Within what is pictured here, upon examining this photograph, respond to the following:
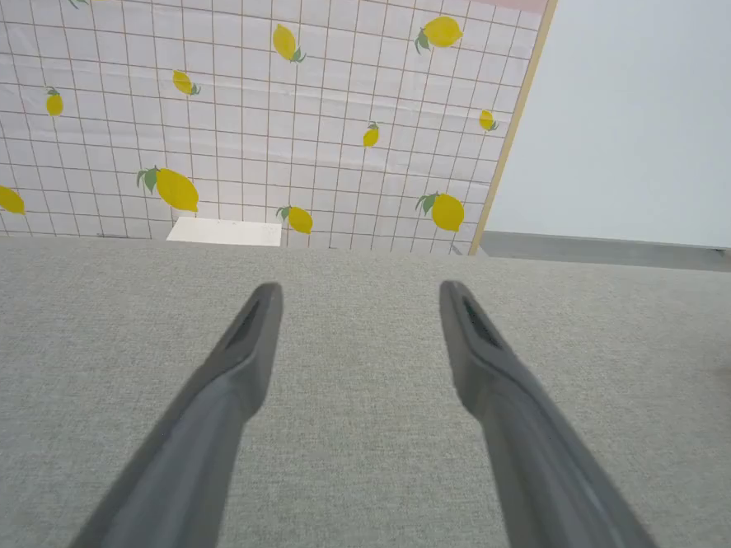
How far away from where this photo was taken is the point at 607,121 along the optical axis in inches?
41.05

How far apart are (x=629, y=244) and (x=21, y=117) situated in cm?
159.2

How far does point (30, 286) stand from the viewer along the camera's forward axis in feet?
0.91

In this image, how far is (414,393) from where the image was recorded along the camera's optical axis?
24.1cm

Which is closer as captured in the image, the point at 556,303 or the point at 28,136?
the point at 556,303

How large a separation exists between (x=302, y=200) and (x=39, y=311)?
63.7 cm

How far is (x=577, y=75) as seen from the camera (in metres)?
0.97

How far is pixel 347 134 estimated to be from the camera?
79.8cm

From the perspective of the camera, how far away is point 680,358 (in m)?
0.31

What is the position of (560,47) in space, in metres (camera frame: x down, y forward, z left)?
(-0.525, 0.927, -0.450)

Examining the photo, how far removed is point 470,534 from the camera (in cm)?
18.0

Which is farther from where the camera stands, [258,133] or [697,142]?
[697,142]

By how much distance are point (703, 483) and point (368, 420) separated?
18.3cm

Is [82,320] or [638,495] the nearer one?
[638,495]

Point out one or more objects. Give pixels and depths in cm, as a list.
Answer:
- lemon-print tiled wall [188,108]: 72.4 cm

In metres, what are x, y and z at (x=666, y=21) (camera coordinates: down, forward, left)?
(-0.588, 0.924, -0.699)

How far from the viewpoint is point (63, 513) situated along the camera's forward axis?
158mm

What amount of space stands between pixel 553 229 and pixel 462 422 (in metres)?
1.11
